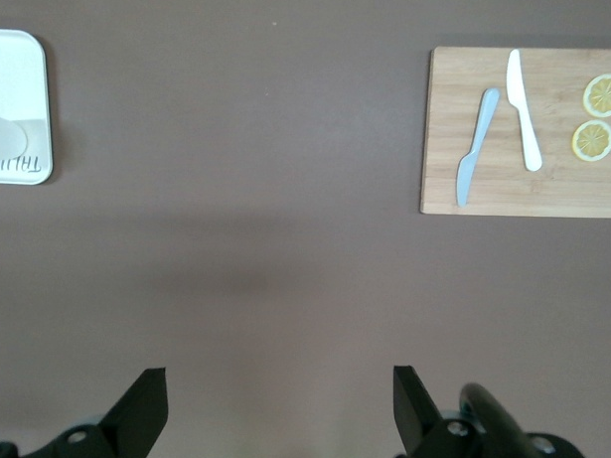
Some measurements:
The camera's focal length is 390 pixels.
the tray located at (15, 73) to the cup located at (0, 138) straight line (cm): 11.0
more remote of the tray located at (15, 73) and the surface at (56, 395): surface at (56, 395)
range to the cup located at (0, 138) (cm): 53.6
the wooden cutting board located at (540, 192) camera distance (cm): 57.8
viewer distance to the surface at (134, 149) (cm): 58.8
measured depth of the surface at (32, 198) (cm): 60.3
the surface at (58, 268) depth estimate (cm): 62.2
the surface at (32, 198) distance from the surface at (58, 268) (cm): 11.9
